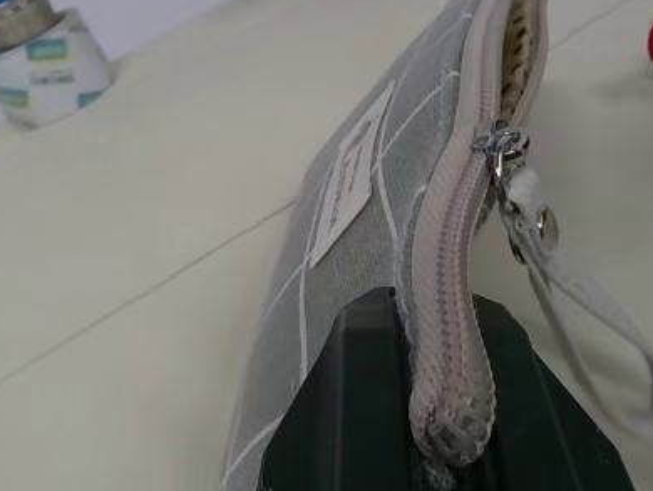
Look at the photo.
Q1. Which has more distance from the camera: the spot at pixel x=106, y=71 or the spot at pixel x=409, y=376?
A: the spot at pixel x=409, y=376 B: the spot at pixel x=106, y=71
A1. B: the spot at pixel x=106, y=71

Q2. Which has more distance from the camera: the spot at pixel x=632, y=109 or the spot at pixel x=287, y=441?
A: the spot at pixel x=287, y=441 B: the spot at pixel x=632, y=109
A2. B: the spot at pixel x=632, y=109

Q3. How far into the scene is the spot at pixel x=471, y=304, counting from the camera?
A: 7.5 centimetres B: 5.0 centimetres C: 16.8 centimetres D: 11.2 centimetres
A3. A: 7.5 centimetres

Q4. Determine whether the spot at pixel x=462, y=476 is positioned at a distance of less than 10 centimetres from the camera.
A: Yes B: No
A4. A: Yes

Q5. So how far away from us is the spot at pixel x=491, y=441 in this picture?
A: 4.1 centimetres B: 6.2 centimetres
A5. B: 6.2 centimetres

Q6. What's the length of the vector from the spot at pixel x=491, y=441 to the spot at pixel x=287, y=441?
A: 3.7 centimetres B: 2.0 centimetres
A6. B: 2.0 centimetres

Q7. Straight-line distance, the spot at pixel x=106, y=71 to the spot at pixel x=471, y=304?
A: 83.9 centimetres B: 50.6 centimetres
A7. B: 50.6 centimetres

